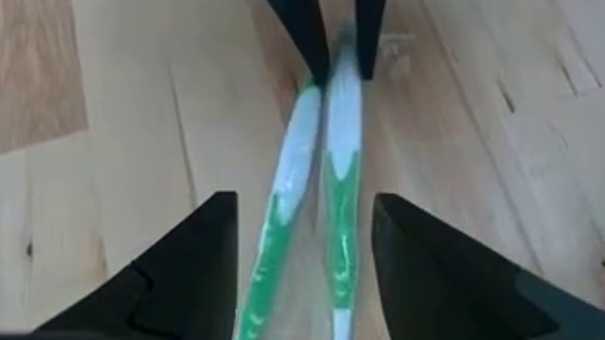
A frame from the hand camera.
The spot at pixel column 279, row 6 is at a depth of 9.0 inches.
In terms of distance to the camera, between the spot at pixel column 426, row 302 and the spot at pixel column 535, row 116 the larger belongs to the spot at pixel column 535, row 116.
The distance from the camera to the spot at pixel column 225, row 118 is 10.3 inches.
The actual distance between the spot at pixel column 317, row 165 and the spot at pixel column 279, row 257 is close to 1.6 inches.
Relative to the camera, the spot at pixel column 317, row 165 sits at a depth of 9.8 inches.
